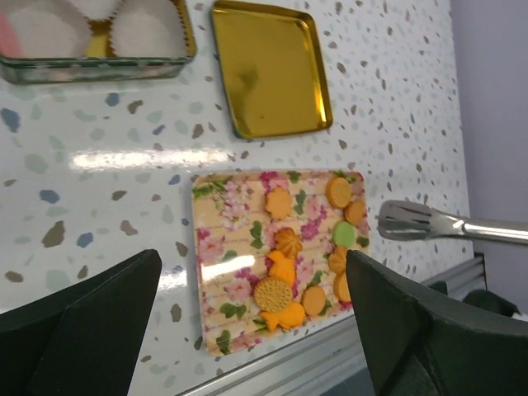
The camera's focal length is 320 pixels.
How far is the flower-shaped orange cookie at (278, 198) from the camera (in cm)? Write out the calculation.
Real size ≈ 4.1 cm
Endpoints: (278, 187), (278, 219)
Size in the image = 219 − 187 = 32 px
Distance from the camera = focal length × real size ÷ size in the image = 320 × 4.1 ÷ 32 = 41.0 cm
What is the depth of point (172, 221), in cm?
36.0
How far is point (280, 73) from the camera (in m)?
0.456
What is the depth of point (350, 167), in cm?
53.2
